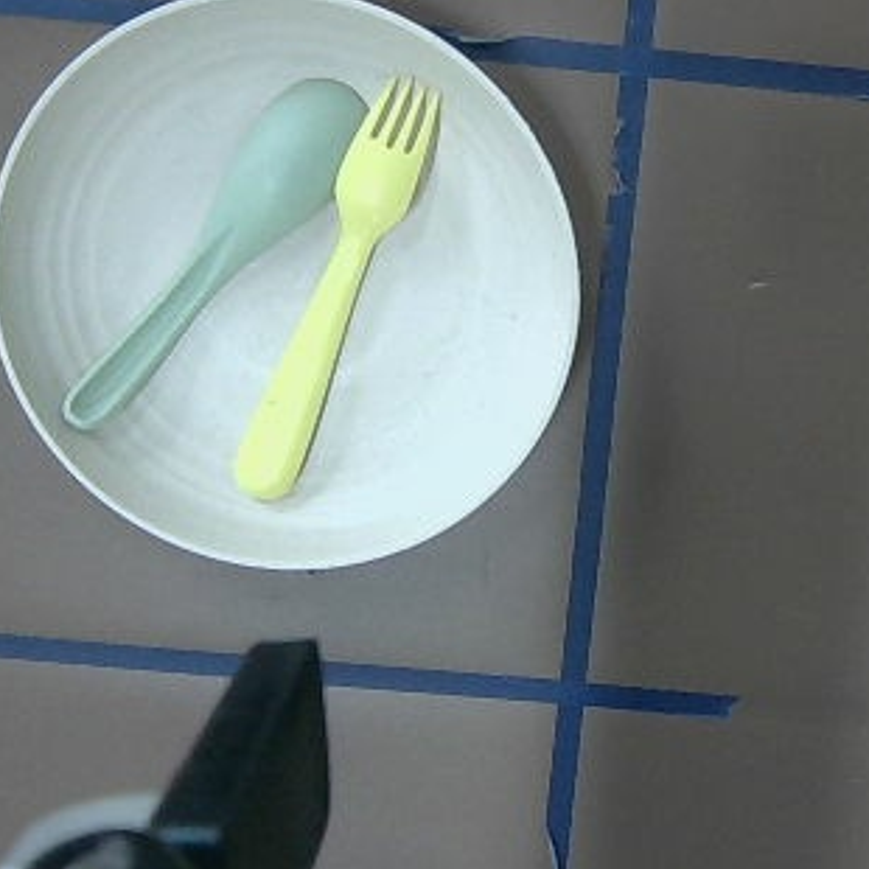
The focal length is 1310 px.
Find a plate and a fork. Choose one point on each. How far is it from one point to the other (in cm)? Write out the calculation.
Plate: at (458, 424), depth ≈ 46.5 cm
Fork: at (329, 326), depth ≈ 45.3 cm
Offset in the image plane ≈ 5.5 cm
Depth offset = 46.5 - 45.3 = 1.2 cm
Total distance = √(offset in the image plane² + depth offset²) = √(5.5² + 1.2²) = 5.6 cm
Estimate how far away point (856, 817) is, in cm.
50.8
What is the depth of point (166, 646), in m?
0.49
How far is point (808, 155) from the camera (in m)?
0.45
